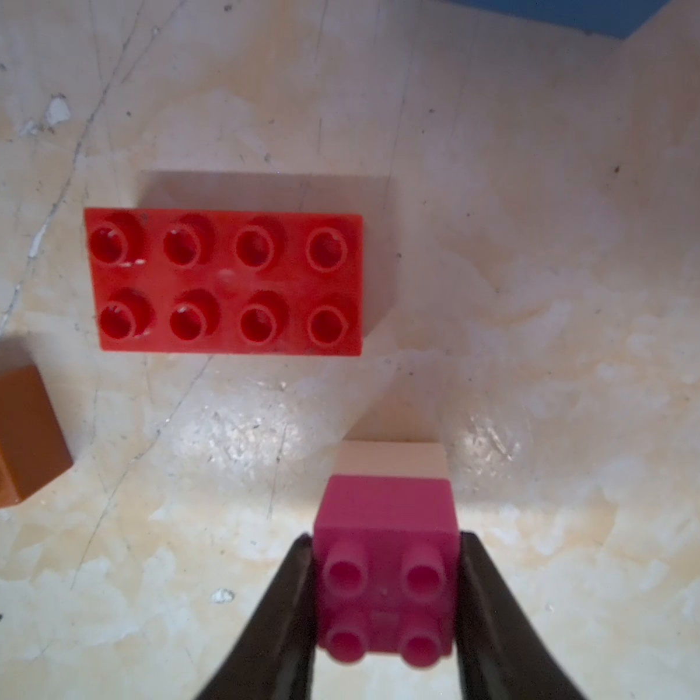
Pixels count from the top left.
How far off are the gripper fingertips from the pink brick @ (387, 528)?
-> 18 millimeters.
